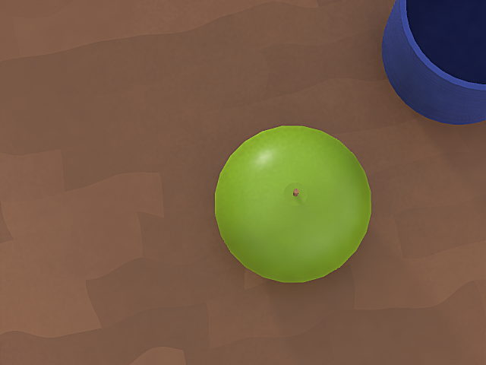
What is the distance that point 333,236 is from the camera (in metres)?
0.684

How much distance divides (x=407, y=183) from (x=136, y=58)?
166 millimetres

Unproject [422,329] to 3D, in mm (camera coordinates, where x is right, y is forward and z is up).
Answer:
(98, 744, -80)

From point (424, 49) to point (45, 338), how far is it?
0.860 ft

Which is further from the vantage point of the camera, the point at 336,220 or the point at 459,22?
the point at 459,22

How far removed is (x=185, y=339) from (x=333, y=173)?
13.1 cm

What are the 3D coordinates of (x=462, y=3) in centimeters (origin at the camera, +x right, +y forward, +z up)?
(12.3, 76.7, 10.0)

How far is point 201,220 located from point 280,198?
0.086 metres

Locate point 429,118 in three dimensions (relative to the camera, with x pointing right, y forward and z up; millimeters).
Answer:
(103, 760, 36)

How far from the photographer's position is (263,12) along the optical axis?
2.526 ft

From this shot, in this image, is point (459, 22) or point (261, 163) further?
point (459, 22)

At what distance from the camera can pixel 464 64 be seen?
76.1cm

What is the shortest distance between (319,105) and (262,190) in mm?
99

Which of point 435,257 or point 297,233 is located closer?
point 297,233

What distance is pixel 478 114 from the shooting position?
0.734m

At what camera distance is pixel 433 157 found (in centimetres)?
75.8

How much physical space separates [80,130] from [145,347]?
0.125 metres

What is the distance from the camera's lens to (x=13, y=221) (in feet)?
2.468

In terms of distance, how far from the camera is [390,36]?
2.369 ft

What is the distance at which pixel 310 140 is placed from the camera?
69.4 centimetres

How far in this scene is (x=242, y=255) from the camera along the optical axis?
27.49 inches
